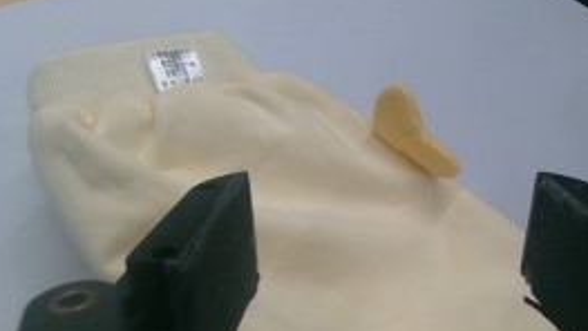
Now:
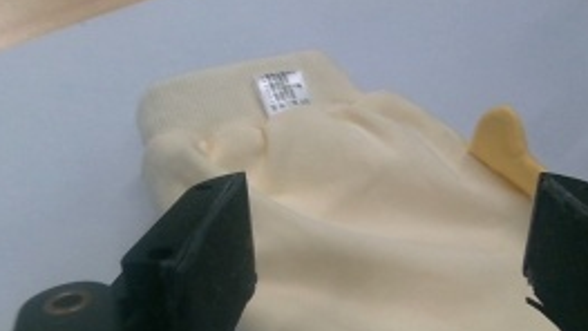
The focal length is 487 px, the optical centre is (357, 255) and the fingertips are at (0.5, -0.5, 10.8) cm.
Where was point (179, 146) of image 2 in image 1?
[60, 119]
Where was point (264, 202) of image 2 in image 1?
[155, 176]
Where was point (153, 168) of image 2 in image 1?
[36, 141]
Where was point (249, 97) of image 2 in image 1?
[139, 73]
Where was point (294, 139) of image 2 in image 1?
[184, 115]
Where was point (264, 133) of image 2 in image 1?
[153, 108]
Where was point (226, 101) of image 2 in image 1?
[116, 77]
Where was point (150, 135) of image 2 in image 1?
[35, 109]
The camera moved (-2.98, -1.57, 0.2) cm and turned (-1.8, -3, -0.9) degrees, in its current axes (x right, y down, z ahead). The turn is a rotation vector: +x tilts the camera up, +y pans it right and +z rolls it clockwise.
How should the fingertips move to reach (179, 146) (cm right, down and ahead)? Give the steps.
Same point in image 1: (60, 119)
Lens distortion: small
Corrected for the turn = (60, 119) rotated by (1.8, 3, 0.9) degrees = (94, 102)
Disparity in x = 94 - 179 = -85 px
Pixels from centre = 94 - 357 = -263 px
Depth = (focal length * move right - pixels from centre * move ahead) / disparity = (487 * (-2.98) - (-263) * 0.2) / (-85) = (-1451.26 - (-52.6)) / (-85) = -1398.66 / (-85) = 16.5 cm
Right of the camera = (x - centre x) * depth / focal length = (179 - 357) * 16.5 / 487 = -6.0 cm
Down from the camera = (y - centre y) * depth / focal length = (146 - 255) * 16.5 / 487 = -3.7 cm
Offset = (right, down, depth) - fingertips = (-6.0, -3.7, 16.5) - (0.5, -0.5, 10.8) = (-6.5, -3.2, 5.7) cm
Between the fingers? no
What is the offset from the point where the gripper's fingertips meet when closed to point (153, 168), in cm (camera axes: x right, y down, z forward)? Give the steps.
Same point in image 1: (36, 141)
Lens distortion: small
Corrected for the turn = (36, 141) rotated by (1.8, 3, 0.9) degrees = (71, 124)
Disparity in x = 71 - 153 = -82 px
Pixels from centre = 71 - 357 = -286 px
Depth = (focal length * move right - pixels from centre * move ahead) / disparity = (487 * (-2.98) - (-286) * 0.2) / (-82) = (-1451.26 - (-57.2)) / (-82) = -1394.06 / (-82) = 17.0 cm
Right of the camera = (x - centre x) * depth / focal length = (153 - 357) * 17.0 / 487 = -7.1 cm
Down from the camera = (y - centre y) * depth / focal length = (168 - 255) * 17.0 / 487 = -3.0 cm
Offset = (right, down, depth) - fingertips = (-7.1, -3.0, 17.0) - (0.5, -0.5, 10.8) = (-7.6, -2.5, 6.2) cm
Between the fingers? no
